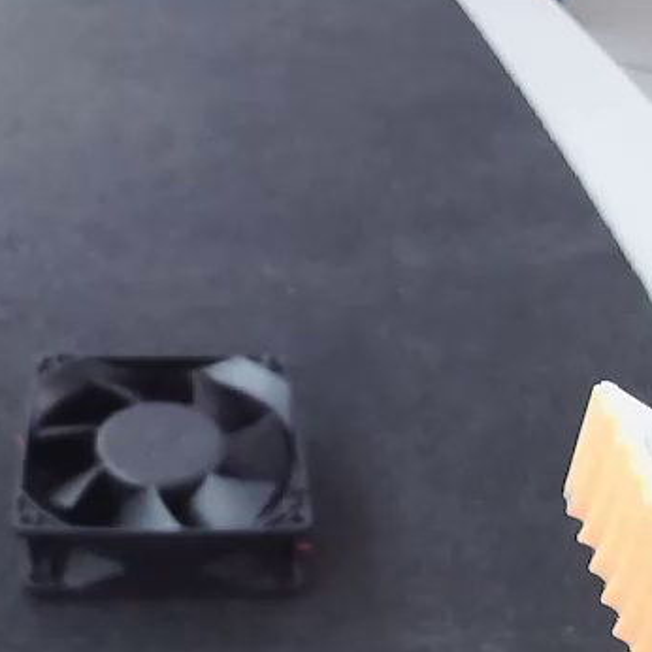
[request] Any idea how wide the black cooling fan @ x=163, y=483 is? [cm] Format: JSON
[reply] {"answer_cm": 9.2}
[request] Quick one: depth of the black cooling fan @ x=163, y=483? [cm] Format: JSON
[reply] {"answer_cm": 32.8}
